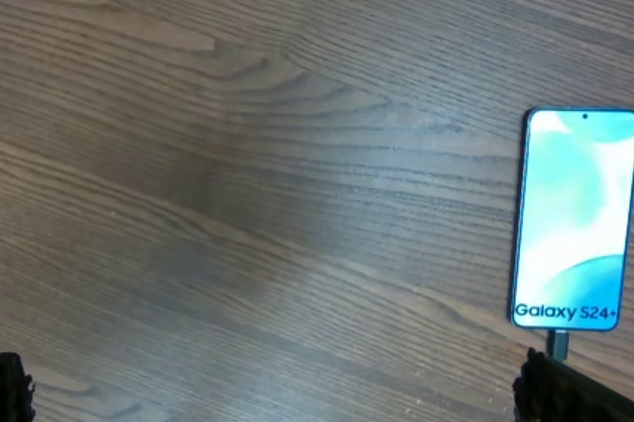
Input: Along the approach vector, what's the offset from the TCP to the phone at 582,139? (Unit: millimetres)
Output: The phone at 582,139: 248 millimetres.
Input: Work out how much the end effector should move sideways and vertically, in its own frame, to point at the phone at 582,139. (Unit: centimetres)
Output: Move the gripper 22.3 centimetres right and 2.7 centimetres down.
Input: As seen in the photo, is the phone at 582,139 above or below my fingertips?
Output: The phone at 582,139 appears above the fingertips in the photo.
